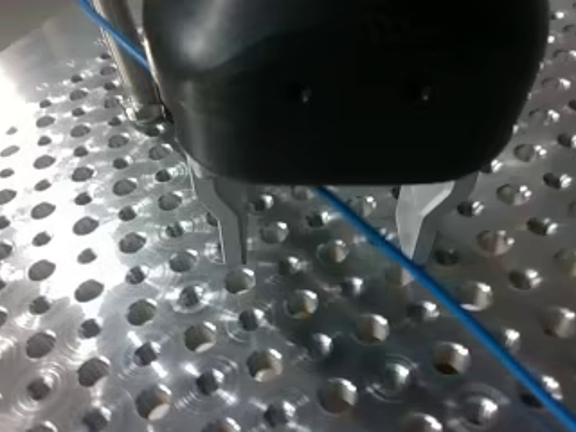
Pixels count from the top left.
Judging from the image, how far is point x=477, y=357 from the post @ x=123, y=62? They're about 15.6 cm apart.
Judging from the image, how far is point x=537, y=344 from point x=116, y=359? They're about 10.6 cm apart.
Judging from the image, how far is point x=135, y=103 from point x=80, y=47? They're about 8.0 cm apart.
